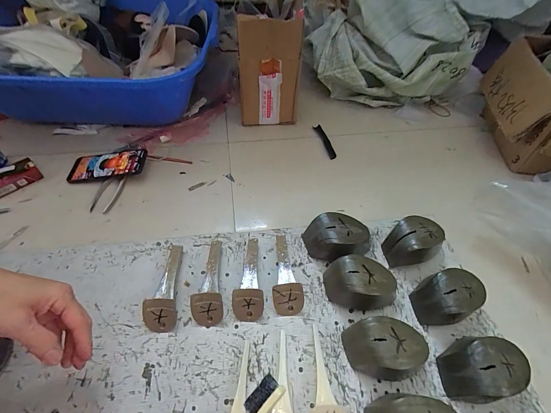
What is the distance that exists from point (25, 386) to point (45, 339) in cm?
15.9

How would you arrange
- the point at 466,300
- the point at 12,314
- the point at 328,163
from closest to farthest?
the point at 12,314
the point at 466,300
the point at 328,163

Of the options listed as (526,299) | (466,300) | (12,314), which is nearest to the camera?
(12,314)

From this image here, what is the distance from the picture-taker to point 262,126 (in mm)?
738

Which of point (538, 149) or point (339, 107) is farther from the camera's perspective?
point (339, 107)

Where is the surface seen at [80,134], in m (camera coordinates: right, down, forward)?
(-0.495, -0.183, 0.701)

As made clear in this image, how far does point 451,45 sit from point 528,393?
790mm

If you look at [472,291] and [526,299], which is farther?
[526,299]

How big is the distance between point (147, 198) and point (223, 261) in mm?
230

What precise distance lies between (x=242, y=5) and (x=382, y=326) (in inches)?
45.72

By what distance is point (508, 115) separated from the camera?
0.647m

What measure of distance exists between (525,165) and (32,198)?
3.577 ft

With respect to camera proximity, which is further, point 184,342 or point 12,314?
point 184,342

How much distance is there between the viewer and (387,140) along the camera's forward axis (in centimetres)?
75.0

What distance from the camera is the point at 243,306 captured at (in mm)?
427

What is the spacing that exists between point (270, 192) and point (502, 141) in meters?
0.574

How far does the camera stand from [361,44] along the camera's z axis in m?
0.786

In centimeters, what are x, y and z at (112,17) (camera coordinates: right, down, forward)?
(-48.5, -56.2, 81.9)

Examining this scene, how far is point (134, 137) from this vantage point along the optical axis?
681 millimetres

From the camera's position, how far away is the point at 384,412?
13.18 inches

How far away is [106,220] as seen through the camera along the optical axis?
21.19 inches

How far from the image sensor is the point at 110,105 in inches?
24.80

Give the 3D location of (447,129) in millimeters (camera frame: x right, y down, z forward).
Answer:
(465, -209, 748)
